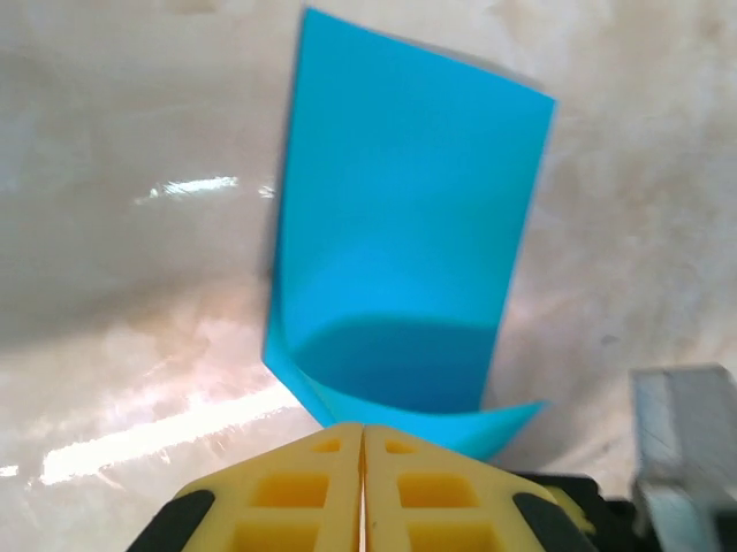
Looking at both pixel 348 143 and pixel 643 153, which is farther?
pixel 643 153

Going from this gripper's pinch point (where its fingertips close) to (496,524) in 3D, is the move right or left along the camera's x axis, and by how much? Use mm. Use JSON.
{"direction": "right", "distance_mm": 16}

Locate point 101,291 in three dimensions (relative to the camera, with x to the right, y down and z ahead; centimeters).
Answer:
(-6.2, 0.3, 10.8)

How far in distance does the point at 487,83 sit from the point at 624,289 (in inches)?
5.31

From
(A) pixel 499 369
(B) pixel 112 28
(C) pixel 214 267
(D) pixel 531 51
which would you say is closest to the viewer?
(B) pixel 112 28

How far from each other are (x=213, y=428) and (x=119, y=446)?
2.4 cm

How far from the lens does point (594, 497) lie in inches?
5.97

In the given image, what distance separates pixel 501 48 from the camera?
15.0 cm

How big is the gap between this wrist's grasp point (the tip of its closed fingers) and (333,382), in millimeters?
55

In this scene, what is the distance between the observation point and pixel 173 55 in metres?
0.10

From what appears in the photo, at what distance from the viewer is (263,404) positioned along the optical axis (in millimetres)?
137

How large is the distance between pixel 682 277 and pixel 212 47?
265mm

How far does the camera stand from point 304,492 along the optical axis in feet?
0.24

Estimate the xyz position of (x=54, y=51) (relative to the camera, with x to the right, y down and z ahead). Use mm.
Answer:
(-63, -47, 93)

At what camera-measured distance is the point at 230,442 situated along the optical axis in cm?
13.5

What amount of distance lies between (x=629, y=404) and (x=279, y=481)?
0.818 ft

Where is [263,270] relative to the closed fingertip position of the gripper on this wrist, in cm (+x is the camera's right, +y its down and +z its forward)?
(-2.8, -3.7, 3.3)

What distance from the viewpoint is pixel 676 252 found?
24.1 cm

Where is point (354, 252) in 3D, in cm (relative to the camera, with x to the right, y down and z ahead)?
(-0.2, -0.8, 14.0)

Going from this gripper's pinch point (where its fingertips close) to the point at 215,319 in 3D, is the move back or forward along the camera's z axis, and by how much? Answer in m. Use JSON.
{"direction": "forward", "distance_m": 0.030}

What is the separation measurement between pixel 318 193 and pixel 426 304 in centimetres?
5.7

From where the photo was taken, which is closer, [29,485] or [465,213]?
[29,485]

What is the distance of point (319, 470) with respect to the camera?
2.79 inches

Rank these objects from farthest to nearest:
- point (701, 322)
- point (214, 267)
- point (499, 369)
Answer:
point (701, 322)
point (499, 369)
point (214, 267)

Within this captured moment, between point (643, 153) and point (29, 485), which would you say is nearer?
point (29, 485)

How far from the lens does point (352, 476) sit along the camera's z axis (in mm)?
68

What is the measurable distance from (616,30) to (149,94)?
6.89 inches
